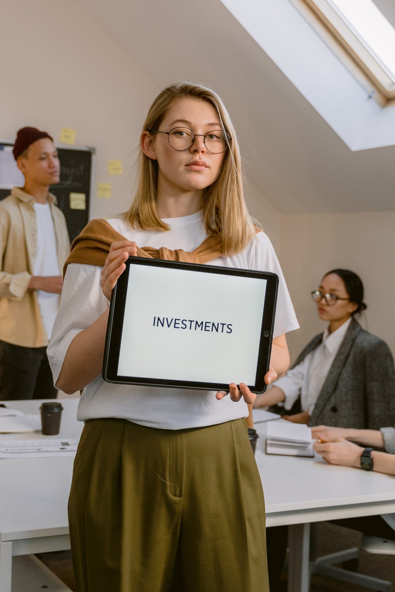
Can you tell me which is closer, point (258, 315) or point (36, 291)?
point (258, 315)

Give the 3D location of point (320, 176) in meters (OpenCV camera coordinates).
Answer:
(0.66, -0.64, 3.98)

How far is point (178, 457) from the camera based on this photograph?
1.30 m

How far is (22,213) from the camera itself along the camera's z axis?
357 cm

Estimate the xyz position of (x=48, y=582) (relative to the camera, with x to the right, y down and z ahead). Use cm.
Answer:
(-36, 70, 181)

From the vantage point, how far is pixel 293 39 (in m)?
3.44

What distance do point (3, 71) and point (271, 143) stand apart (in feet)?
4.94

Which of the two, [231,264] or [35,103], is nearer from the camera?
[231,264]

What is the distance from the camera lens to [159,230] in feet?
4.62

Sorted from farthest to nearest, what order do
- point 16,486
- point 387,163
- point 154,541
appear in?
point 387,163 → point 16,486 → point 154,541

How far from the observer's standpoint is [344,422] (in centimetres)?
295

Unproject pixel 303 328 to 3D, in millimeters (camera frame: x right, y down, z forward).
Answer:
(640, 194, 4541)

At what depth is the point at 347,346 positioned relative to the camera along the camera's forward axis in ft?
9.87

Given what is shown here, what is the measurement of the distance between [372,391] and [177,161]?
6.06ft

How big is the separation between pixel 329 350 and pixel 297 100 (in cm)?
124

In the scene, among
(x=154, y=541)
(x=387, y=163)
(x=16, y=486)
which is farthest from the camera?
(x=387, y=163)

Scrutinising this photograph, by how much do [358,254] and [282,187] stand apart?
66cm

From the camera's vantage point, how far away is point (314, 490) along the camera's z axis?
1.91 metres

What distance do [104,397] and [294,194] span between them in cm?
321

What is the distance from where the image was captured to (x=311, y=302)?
445cm

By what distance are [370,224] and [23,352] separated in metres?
1.91

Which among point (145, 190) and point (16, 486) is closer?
point (145, 190)

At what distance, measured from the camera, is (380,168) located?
3558 millimetres
